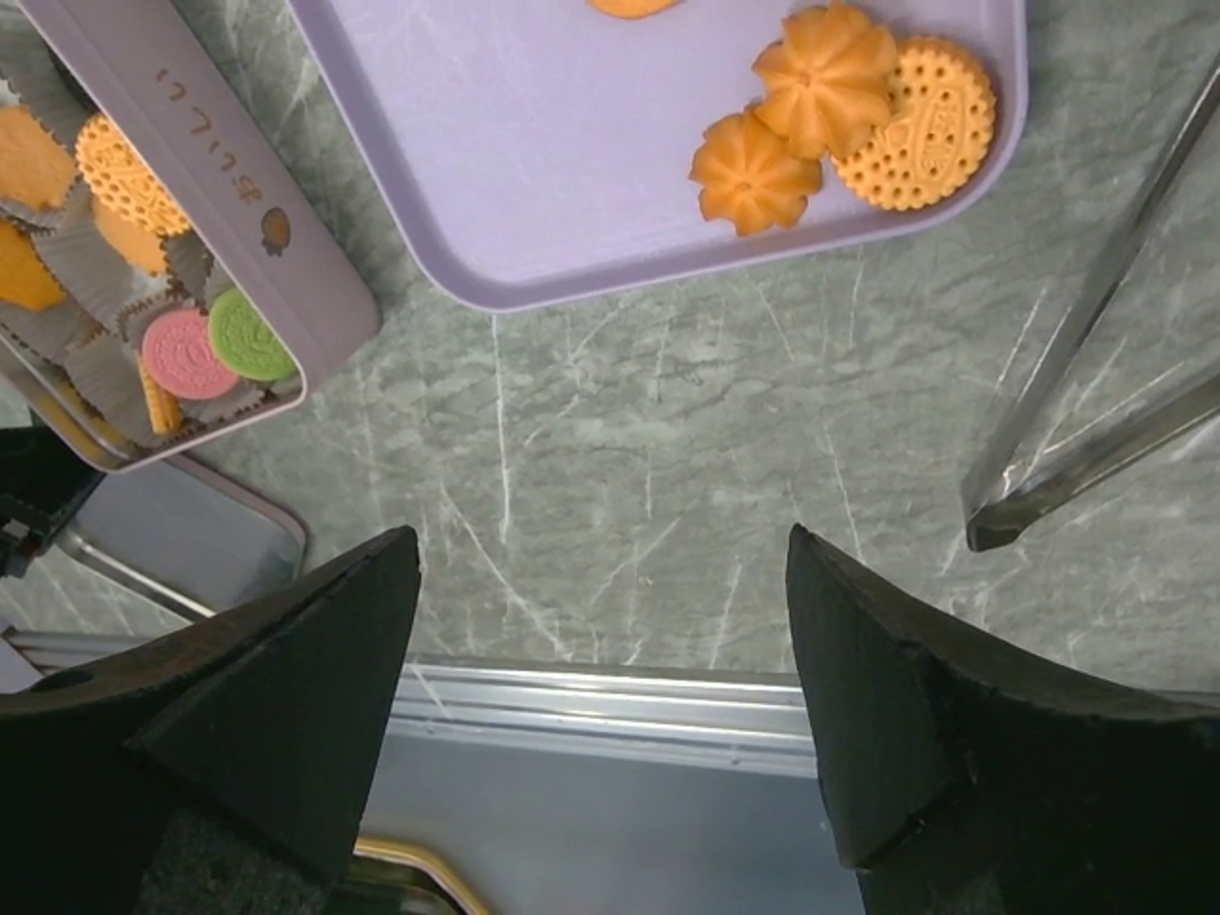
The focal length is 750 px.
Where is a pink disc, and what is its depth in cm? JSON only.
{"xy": [180, 361], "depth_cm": 35.5}
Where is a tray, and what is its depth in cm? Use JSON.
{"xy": [527, 132], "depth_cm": 26.9}
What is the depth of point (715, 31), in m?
0.231
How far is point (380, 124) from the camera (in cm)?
28.0
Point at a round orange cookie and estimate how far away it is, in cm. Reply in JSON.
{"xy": [917, 161], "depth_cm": 22.7}
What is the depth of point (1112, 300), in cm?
25.0
